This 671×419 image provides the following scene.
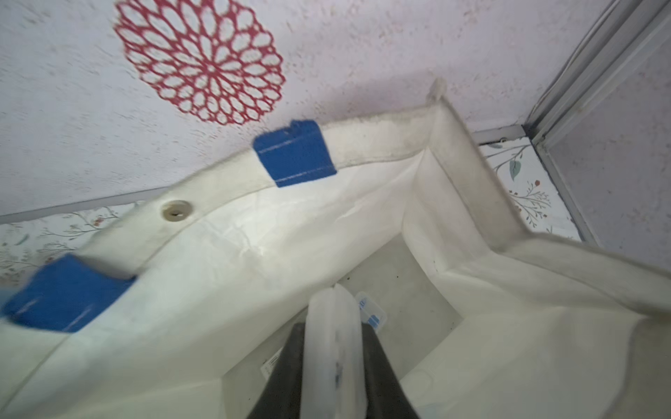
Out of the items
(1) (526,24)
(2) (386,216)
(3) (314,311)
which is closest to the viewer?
(3) (314,311)

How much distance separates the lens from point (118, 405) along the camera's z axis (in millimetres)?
177

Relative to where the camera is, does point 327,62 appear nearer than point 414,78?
Yes

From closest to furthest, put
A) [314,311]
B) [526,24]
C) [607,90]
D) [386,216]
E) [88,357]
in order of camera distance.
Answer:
1. [314,311]
2. [88,357]
3. [386,216]
4. [526,24]
5. [607,90]

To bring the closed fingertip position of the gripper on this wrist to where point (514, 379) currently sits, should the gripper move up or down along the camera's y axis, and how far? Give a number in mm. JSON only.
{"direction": "down", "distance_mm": 32}

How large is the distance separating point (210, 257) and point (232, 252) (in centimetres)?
1.7

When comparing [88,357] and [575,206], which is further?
[575,206]

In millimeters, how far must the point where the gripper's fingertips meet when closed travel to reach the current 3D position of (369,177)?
90

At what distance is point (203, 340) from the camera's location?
8.72 inches

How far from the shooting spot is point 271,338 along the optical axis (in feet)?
0.962

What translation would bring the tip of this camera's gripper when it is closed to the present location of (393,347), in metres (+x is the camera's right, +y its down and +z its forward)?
(0.070, 0.104, 0.177)

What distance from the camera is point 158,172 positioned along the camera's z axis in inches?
17.01

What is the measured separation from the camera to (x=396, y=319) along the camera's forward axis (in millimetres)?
282

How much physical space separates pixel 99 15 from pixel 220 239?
246mm

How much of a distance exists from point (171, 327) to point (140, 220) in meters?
0.099

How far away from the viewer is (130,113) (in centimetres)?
32.2

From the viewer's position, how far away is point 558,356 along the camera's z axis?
11.3cm

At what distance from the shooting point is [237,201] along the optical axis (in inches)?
6.05

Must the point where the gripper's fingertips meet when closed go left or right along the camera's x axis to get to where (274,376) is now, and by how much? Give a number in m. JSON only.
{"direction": "left", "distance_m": 0.018}

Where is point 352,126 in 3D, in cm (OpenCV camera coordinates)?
(1.1, -3.9, 12.5)

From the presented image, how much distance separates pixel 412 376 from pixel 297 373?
0.781 ft

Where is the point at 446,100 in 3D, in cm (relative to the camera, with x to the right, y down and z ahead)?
(5.4, -4.6, 11.0)

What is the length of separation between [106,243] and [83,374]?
0.088 m

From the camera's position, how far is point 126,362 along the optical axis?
0.166m

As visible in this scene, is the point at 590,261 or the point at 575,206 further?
the point at 575,206

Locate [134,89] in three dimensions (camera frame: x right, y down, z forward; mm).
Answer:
(-249, -135, 294)

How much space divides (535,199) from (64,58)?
0.591 metres
